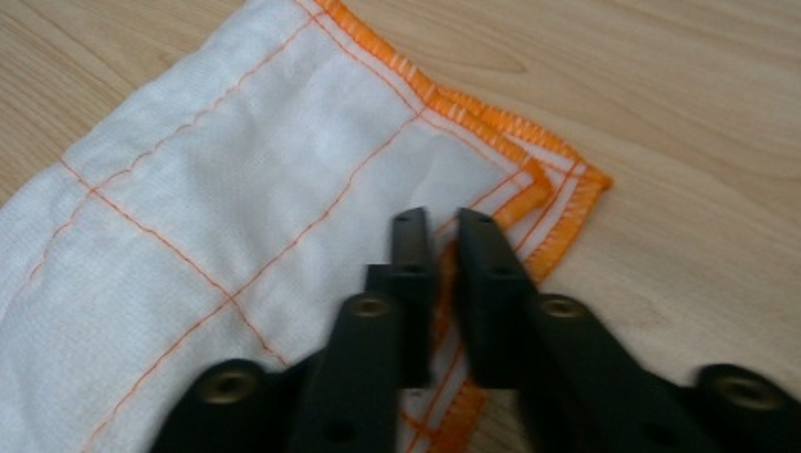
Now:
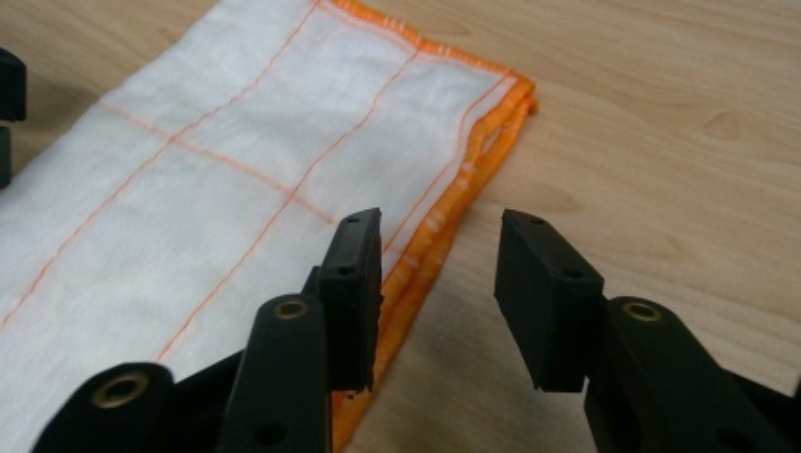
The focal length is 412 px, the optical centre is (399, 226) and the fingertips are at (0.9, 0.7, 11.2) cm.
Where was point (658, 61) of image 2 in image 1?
[767, 116]
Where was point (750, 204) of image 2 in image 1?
out of view
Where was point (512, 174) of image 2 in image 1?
[580, 269]
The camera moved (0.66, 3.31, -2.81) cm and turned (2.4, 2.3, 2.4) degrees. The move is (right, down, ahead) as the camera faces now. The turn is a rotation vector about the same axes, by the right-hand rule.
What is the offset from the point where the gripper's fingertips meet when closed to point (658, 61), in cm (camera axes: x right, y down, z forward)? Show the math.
Same point in image 1: (767, 116)
Lens distortion: small
Corrected for the turn = (767, 116) rotated by (-2.4, -2.3, -2.4) degrees = (730, 123)
Parallax in x = 730 - 658 = 72 px
Pixels from centre = 730 - 399 = 331 px
Depth = (focal length * move right - pixels from centre * move ahead) / parallax = (412 * 0.66 - 331 * (-2.81)) / 72 = (271.92 - (-930.11)) / 72 = 1202.03 / 72 = 16.7 cm
Right of the camera ~ 10.6 cm
Down from the camera ~ -6.8 cm
From the fingertips = (right, down, depth) - fingertips = (10.6, -6.8, 16.7) - (0.9, 0.7, 11.2) = (9.7, -7.5, 5.5) cm
Would the fingertips close on that exact spot? no
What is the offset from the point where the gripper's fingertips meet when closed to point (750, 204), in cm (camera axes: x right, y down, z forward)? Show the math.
Same point in image 1: out of view, so can't triangulate
Depth by eye ~ 13.6 cm
Right of the camera = (x - centre x) * depth / focal length = (750 - 399) * 13.6 / 412 = 11.6 cm
Down from the camera = (y - centre y) * depth / focal length = (204 - 226) * 13.6 / 412 = -0.7 cm
From the fingertips = (right, down, depth) - fingertips = (11.6, -0.7, 13.6) - (0.9, 0.7, 11.2) = (10.7, -1.4, 2.4) cm
Would the fingertips close on that exact spot? no
